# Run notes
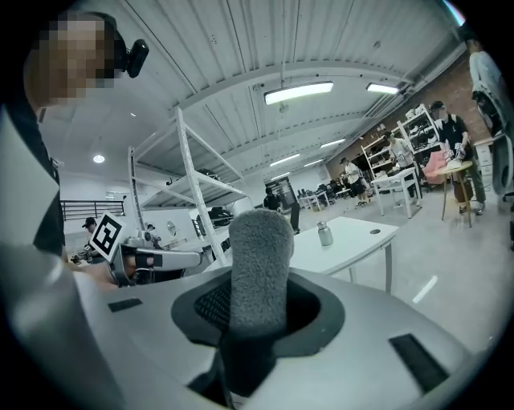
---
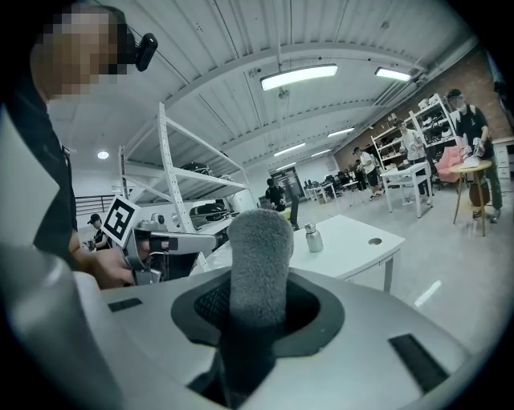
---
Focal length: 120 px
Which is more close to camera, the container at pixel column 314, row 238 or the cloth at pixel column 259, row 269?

The cloth

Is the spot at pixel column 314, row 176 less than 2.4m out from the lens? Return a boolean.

False

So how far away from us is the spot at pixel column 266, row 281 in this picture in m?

0.06m

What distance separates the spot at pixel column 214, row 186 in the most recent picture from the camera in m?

1.41m

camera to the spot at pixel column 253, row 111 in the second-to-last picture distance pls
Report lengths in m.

2.03m

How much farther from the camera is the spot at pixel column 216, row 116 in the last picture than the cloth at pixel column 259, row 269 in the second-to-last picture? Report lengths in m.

1.87m

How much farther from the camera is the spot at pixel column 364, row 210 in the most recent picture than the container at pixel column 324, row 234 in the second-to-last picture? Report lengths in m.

1.79m

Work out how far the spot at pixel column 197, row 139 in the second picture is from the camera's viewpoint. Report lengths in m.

1.00m

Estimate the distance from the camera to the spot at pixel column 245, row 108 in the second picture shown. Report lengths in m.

2.00m

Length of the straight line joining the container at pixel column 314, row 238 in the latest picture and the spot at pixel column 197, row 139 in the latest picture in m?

1.25m

